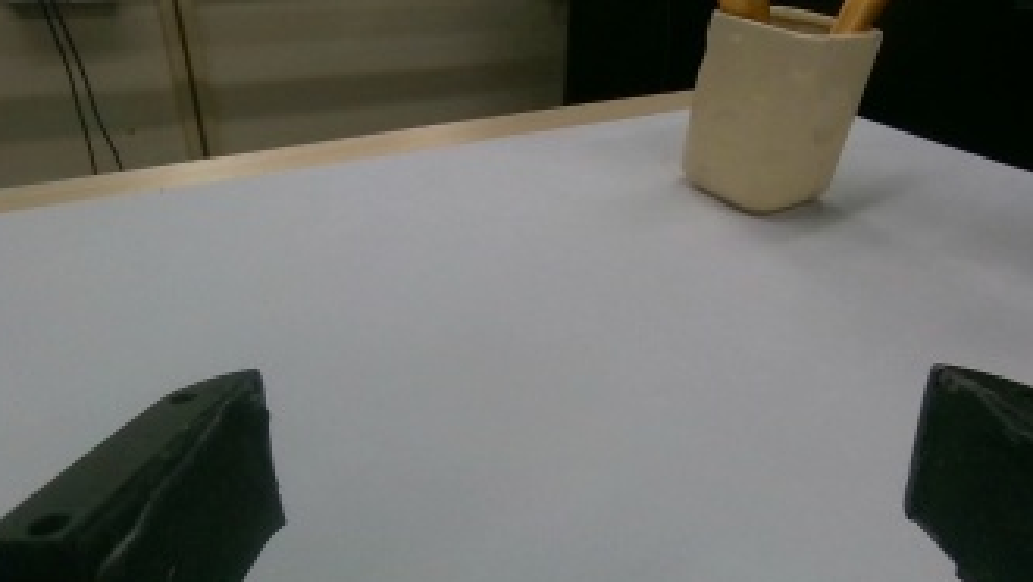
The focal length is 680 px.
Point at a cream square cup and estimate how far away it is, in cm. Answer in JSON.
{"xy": [774, 107], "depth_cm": 39.5}
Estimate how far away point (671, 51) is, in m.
1.238
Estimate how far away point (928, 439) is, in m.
0.089
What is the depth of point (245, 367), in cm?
27.3
